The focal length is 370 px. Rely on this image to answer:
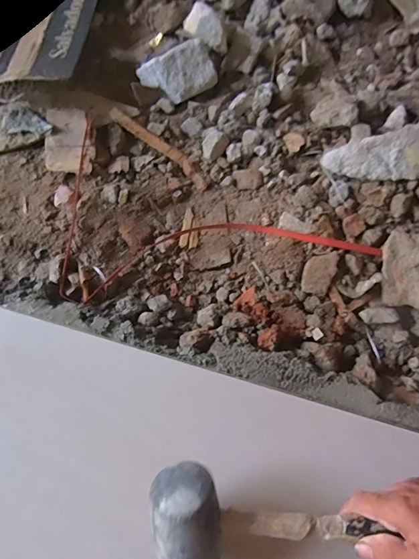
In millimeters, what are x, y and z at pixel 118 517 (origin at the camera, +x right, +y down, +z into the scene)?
(-94, 246, 386)

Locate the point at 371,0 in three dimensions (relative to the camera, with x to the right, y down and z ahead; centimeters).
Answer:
(27.6, -47.5, 63.4)

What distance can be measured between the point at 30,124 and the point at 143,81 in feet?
0.639

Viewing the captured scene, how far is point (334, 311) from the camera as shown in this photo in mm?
489

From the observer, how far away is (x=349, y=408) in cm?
41.0

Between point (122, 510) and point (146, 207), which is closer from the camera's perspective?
point (122, 510)

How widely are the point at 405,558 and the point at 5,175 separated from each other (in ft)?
2.170

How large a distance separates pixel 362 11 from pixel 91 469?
0.791 meters

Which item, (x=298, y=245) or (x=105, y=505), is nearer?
(x=105, y=505)

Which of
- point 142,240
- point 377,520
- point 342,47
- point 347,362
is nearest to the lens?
point 377,520

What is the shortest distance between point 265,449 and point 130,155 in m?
0.468

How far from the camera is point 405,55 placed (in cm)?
63.4

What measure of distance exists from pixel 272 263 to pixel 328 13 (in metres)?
0.452

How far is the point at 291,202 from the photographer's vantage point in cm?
52.9

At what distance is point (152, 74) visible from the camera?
60.6 centimetres

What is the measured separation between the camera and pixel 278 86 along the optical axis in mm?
622

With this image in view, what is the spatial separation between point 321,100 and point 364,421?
48.7cm

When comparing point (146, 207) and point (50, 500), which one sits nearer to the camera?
point (50, 500)

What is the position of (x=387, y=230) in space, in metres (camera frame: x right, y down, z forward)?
(0.250, -0.068, 0.523)

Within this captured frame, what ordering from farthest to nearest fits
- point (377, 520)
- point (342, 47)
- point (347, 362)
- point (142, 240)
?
1. point (342, 47)
2. point (142, 240)
3. point (347, 362)
4. point (377, 520)

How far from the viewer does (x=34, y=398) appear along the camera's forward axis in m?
0.425

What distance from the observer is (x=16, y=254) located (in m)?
0.527

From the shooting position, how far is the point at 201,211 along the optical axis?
56.8cm
